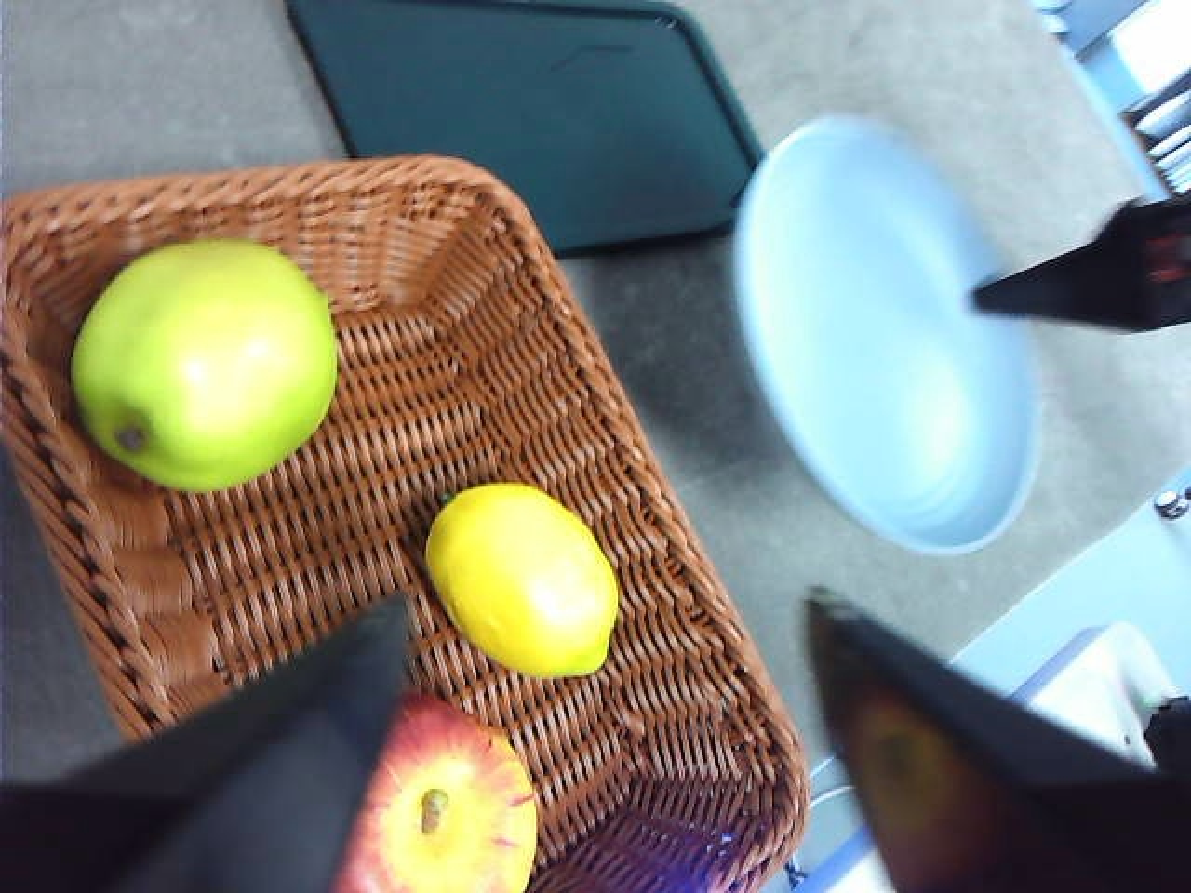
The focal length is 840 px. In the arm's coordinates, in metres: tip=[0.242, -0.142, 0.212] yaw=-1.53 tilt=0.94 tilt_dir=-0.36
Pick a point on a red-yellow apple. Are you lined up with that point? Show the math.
Red-yellow apple: at (438, 812)
Where the gripper would land if it went straight down: (333, 770)
Gap right in the image ~ 0.013 m
Gap up in the image ~ -0.019 m
Image right, in the arm's axes = (cos(yaw), sin(yaw)) = (cos(-1.53), sin(-1.53)) = (0.041, -0.999)
Image up, in the arm's axes = (-sin(yaw), cos(yaw)) = (0.999, 0.041)
Move = gap right * image right + gap up * image up = 0.013 * (0.041, -0.999) + (-0.019) * (0.999, 0.041) = (-0.018, -0.014) m
New position = tip + move = (0.242, -0.142) + (-0.018, -0.014) = (0.224, -0.156) m
Length of the move = sqrt((-0.018)**2 + (-0.014)**2) = 0.023 m
Lined up (within 0.02 m)? 0.023 >= 0.02, so no
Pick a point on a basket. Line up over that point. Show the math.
Basket: at (615, 486)
Where the gripper would land if it went straight down: (333, 770)
Gap right in the image ~ 0.082 m
Gap up in the image ~ 0.103 m
Image right, in the arm's axes = (cos(yaw), sin(yaw)) = (cos(-1.53), sin(-1.53)) = (0.041, -0.999)
Image up, in the arm's axes = (-sin(yaw), cos(yaw)) = (0.999, 0.041)
Move = gap right * image right + gap up * image up = 0.082 * (0.041, -0.999) + 0.103 * (0.999, 0.041) = (0.106, -0.078) m
New position = tip + move = (0.242, -0.142) + (0.106, -0.078) = (0.348, -0.220) m
Length of the move = sqrt(0.106**2 + (-0.078)**2) = 0.132 m
Lined up already (within 0.02 m)? 0.132 >= 0.02, so no
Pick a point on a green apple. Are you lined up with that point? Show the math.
Green apple: at (205, 363)
Where the gripper would land if it went straight down: (333, 770)
Gap right in the image ~ -0.067 m
Gap up in the image ~ 0.097 m
Image right, in the arm's axes = (cos(yaw), sin(yaw)) = (cos(-1.53), sin(-1.53)) = (0.041, -0.999)
Image up, in the arm's axes = (-sin(yaw), cos(yaw)) = (0.999, 0.041)
Move = gap right * image right + gap up * image up = -0.067 * (0.041, -0.999) + 0.097 * (0.999, 0.041) = (0.094, 0.071) m
New position = tip + move = (0.242, -0.142) + (0.094, 0.071) = (0.336, -0.071) m
Length of the move = sqrt(0.094**2 + 0.071**2) = 0.118 m
Lined up (within 0.02 m)? 0.118 >= 0.02, so no
